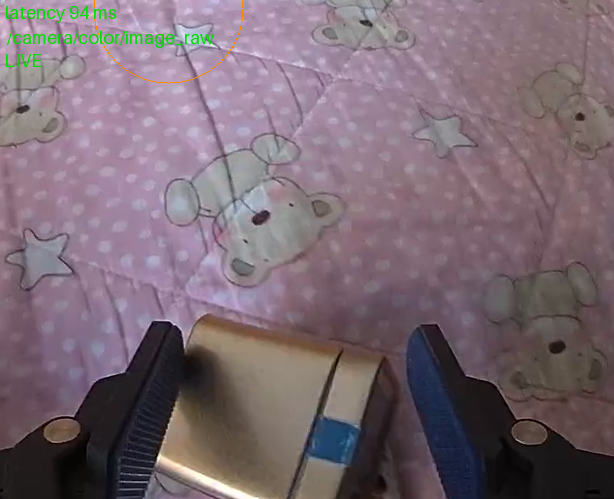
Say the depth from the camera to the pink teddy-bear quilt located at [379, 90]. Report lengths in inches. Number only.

8.8

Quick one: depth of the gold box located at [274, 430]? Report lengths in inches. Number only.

4.5

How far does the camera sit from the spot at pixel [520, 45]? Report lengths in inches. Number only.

9.8

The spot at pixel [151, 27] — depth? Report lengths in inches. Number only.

9.0

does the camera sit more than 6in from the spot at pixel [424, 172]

Yes.

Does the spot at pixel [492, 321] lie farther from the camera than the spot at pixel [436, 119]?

No.

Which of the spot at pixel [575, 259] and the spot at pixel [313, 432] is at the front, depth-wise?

spot at pixel [313, 432]

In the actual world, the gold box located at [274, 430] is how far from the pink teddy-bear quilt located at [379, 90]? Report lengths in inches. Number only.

6.5

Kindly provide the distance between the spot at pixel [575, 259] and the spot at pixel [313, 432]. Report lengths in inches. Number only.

5.8

